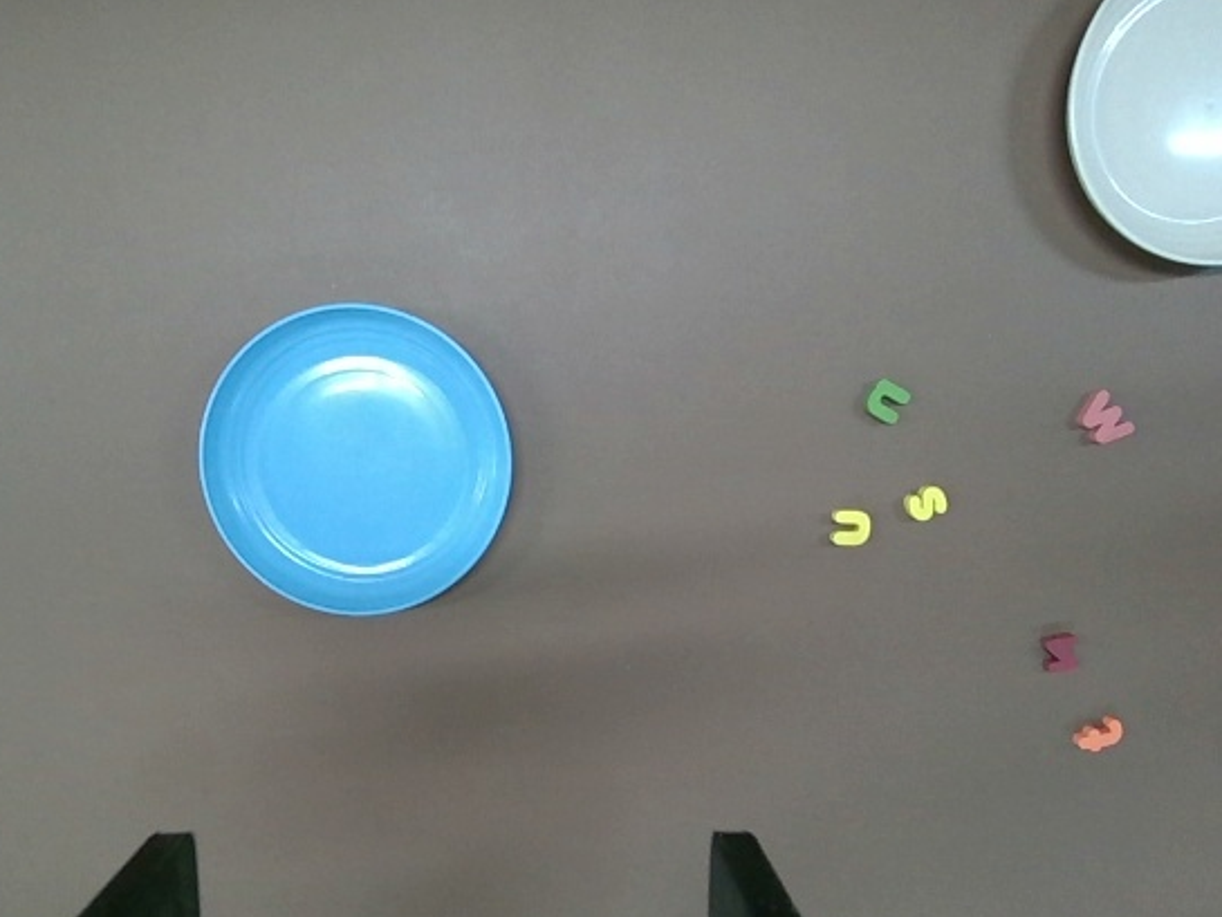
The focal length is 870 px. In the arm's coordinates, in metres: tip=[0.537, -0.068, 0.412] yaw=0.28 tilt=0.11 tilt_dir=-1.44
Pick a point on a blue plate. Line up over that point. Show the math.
Blue plate: pixel (357, 458)
Spot straight below the gripper: (504, 499)
Offset right in the image ~ -0.095 m
Offset up in the image ~ 0.026 m
Image right, in the arm's axes = (cos(yaw), sin(yaw)) = (cos(0.28), sin(0.28)) = (0.961, 0.276)
Image up, in the arm's axes = (-sin(yaw), cos(yaw)) = (-0.276, 0.961)
Move = offset right * image right + offset up * image up = -0.095 * (0.961, 0.276) + 0.026 * (-0.276, 0.961) = (-0.098, -0.001) m
Goal = tip + move = (0.537, -0.068) + (-0.098, -0.001) = (0.439, -0.069) m
Distance to move = sqrt((-0.098)**2 + (-0.001)**2) = 0.098 m
Lined up before moving (within 0.02 m)? 0.098 >= 0.02, so no
